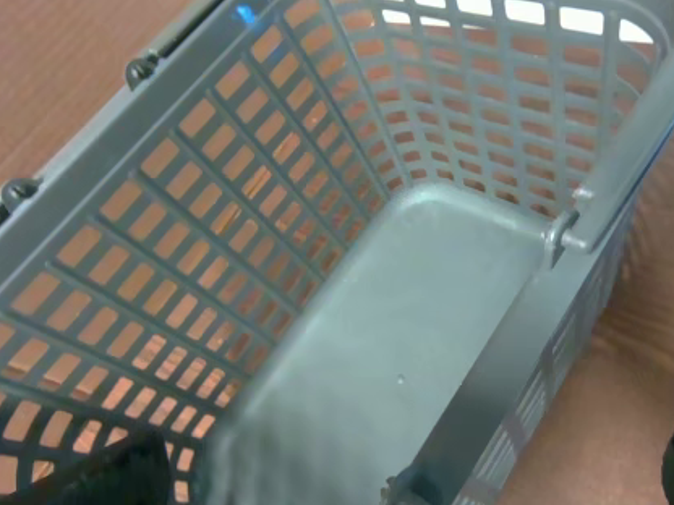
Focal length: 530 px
Determine whether the spot at <486, 52> or the spot at <422, 358> is closer to the camera.
Options: the spot at <486, 52> | the spot at <422, 358>
the spot at <486, 52>
Determine whether the spot at <354, 381> or the spot at <80, 280> is closer to the camera.
Options: the spot at <80, 280> | the spot at <354, 381>
the spot at <80, 280>
Determine whether the spot at <281, 466> or the spot at <580, 96> is closer to the camera.
Options: the spot at <580, 96> | the spot at <281, 466>
the spot at <580, 96>
Let me know the depth of the spot at <575, 47>.
Options: 127 mm | 83 mm | 298 mm | 194 mm
298 mm
If you measured straight from the spot at <486, 52> to the spot at <575, 47> with a ruler, what would you get?
Options: 117 mm | 234 mm | 58 mm | 470 mm
58 mm
